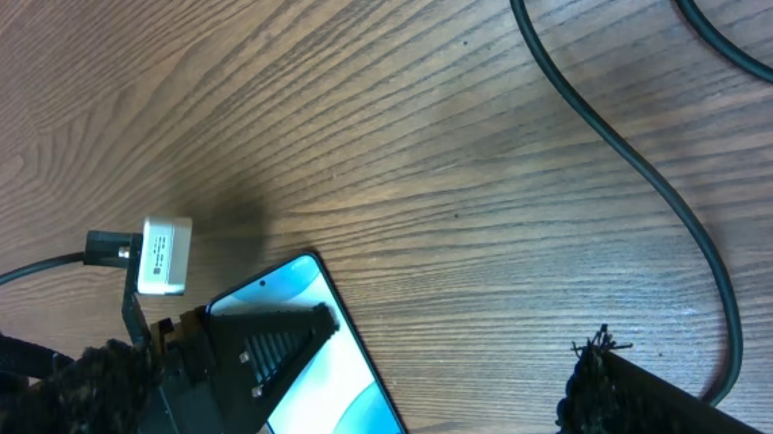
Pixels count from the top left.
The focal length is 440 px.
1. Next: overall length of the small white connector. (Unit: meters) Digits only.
0.038
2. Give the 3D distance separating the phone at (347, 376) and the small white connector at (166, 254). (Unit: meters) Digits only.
0.145
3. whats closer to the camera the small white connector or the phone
small white connector
